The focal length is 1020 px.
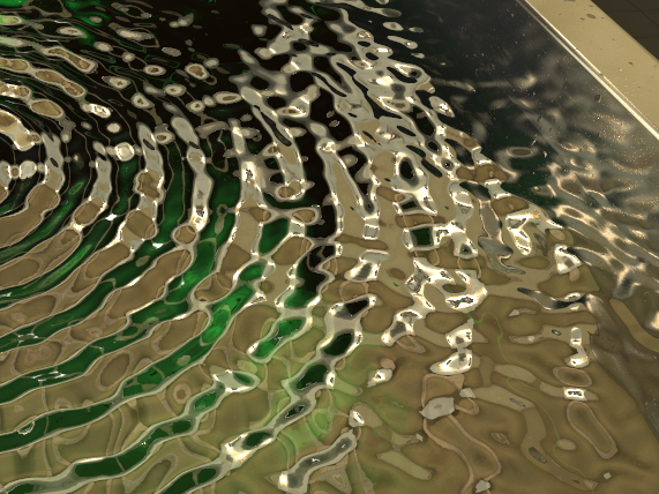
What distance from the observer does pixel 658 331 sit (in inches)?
38.0

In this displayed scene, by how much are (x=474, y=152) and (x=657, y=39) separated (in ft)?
6.56

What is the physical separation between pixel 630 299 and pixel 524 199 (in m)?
0.16

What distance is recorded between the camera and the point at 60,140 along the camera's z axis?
1.06m

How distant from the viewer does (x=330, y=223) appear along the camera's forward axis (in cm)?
101

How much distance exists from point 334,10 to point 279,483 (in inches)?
30.4

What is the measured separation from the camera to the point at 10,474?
2.39 ft

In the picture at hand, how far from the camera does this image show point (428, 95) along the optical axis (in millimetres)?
1235

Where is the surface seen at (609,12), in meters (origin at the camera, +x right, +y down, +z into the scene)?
(0.83, -0.69, 3.04)

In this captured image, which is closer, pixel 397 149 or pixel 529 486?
pixel 529 486

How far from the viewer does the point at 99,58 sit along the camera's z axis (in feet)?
3.87

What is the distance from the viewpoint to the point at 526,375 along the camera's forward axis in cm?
90

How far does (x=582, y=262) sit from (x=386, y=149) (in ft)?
0.81

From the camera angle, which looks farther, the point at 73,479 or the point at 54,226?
the point at 54,226

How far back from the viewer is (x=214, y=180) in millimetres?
1039

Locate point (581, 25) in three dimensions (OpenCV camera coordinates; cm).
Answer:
(29, -25, 118)

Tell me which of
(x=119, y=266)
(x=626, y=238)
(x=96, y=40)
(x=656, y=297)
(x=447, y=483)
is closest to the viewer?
(x=447, y=483)

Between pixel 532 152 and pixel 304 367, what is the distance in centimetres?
45

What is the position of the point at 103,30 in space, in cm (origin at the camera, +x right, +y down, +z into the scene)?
(-28, -27, 124)

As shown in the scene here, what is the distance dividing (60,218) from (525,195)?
0.49 meters

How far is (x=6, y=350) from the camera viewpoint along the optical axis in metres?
0.81

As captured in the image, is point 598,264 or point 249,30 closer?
point 598,264

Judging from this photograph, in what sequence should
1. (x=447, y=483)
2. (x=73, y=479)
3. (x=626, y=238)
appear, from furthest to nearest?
(x=626, y=238) → (x=447, y=483) → (x=73, y=479)
